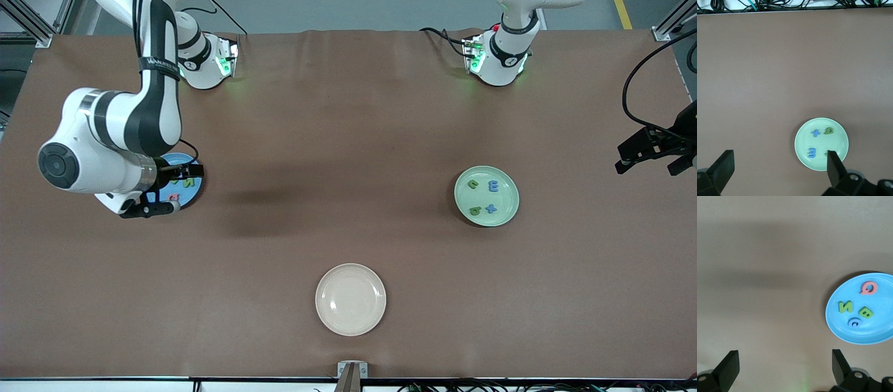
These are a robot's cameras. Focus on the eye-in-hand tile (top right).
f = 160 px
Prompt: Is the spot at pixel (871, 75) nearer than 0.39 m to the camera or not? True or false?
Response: False

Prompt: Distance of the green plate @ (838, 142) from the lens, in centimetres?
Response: Approx. 60.8 cm

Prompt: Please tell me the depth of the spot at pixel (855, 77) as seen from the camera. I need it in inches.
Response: Approx. 24.5 in

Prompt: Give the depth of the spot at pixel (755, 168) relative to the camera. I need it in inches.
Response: Approx. 24.0 in

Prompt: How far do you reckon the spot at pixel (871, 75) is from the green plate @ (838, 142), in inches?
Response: Approx. 11.5 in

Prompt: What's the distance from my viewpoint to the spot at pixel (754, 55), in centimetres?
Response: Approx. 61.8 cm

